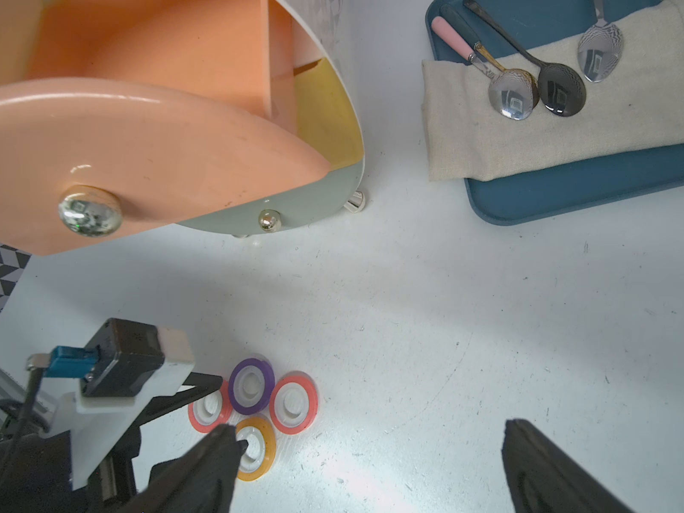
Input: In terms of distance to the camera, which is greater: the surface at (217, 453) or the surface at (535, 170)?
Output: The surface at (535, 170)
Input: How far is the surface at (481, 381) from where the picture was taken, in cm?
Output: 24.5 centimetres
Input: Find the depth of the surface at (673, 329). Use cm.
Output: 21.6 centimetres
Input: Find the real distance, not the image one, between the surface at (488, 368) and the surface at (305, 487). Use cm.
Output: 19.8 centimetres
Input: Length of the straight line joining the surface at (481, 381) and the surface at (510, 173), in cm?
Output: 18.6 centimetres
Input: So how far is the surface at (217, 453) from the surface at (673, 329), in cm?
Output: 32.5 centimetres
